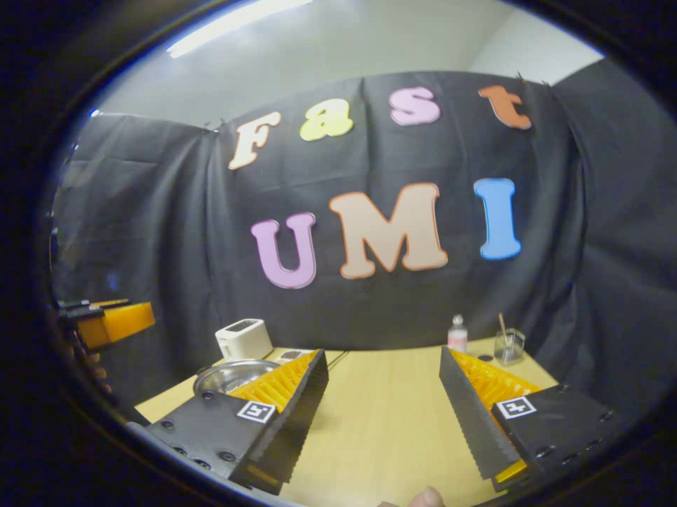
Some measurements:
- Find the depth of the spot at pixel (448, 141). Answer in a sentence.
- The distance between the lens and the spot at pixel (448, 141) is 63.2 cm.
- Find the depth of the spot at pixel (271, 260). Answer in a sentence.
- The distance between the lens and the spot at pixel (271, 260) is 85.9 cm.
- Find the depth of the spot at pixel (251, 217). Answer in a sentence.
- The distance between the lens and the spot at pixel (251, 217) is 87.6 cm.
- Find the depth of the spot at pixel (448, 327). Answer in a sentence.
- The distance between the lens and the spot at pixel (448, 327) is 68.7 cm.
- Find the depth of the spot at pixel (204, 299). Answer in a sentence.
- The distance between the lens and the spot at pixel (204, 299) is 87.9 cm.
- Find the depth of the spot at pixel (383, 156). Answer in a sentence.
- The distance between the lens and the spot at pixel (383, 156) is 70.5 cm.
